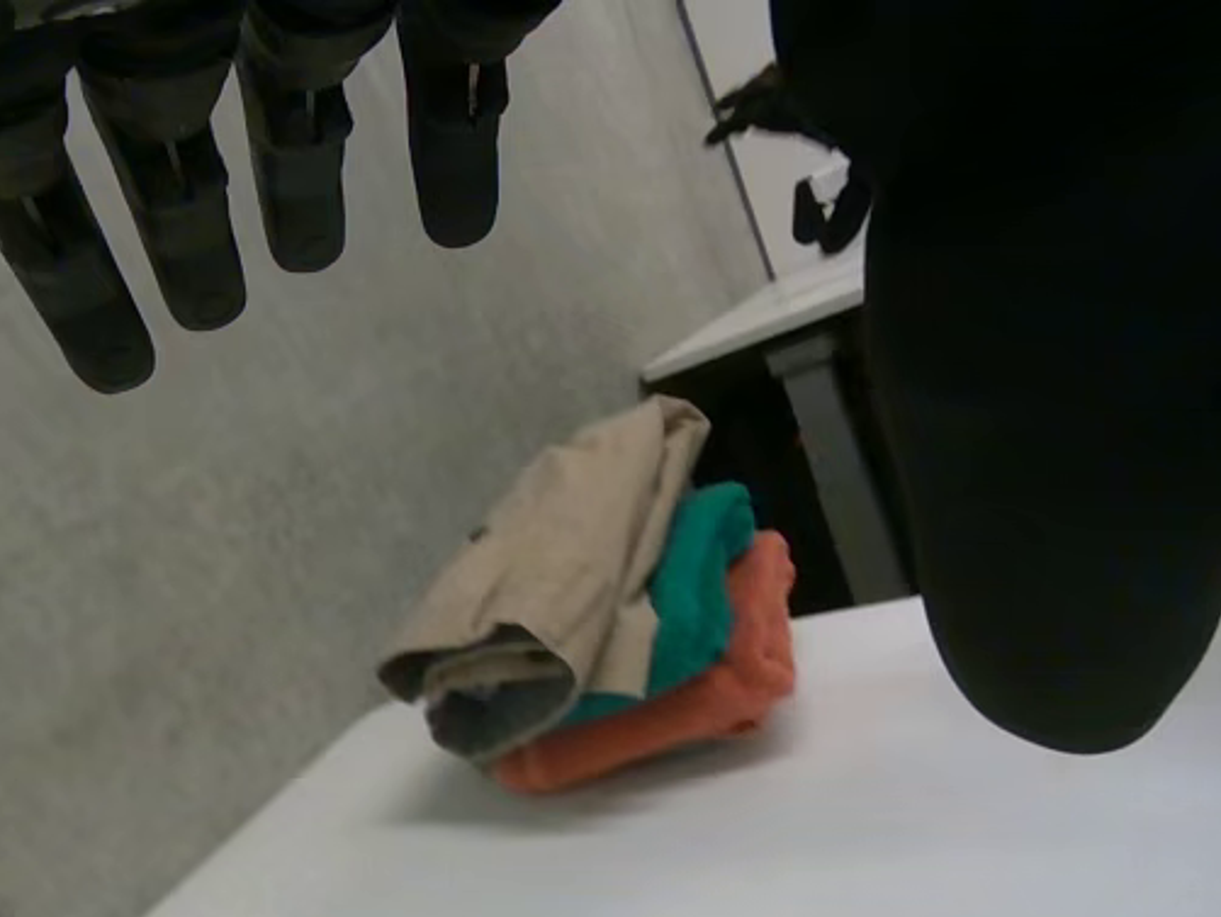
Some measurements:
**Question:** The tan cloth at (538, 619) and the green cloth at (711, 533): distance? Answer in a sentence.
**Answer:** The vector from the tan cloth at (538, 619) to the green cloth at (711, 533) has a length of 5.3in.

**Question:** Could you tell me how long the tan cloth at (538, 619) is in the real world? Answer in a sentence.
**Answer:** Judging from the image, the tan cloth at (538, 619) is about 10.7in long.

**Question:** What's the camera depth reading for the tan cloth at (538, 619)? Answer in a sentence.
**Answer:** The tan cloth at (538, 619) appears at a camera distance of 20.7in.

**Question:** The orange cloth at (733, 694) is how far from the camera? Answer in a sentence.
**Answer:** The camera is separated from the orange cloth at (733, 694) by 22.2in.

